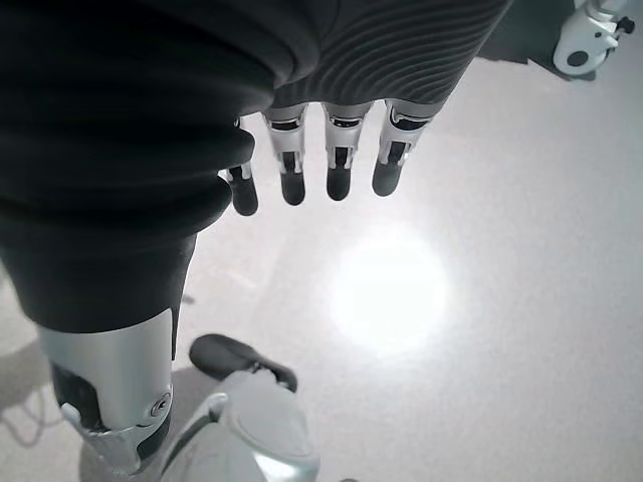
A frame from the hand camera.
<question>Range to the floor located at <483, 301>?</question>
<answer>19.2 in from the camera.</answer>
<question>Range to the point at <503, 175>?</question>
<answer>20.4 in from the camera.</answer>
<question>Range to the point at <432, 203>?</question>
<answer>19.9 in from the camera.</answer>
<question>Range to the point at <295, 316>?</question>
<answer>18.6 in from the camera.</answer>
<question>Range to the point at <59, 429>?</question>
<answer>16.9 in from the camera.</answer>
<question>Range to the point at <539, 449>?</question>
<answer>18.1 in from the camera.</answer>
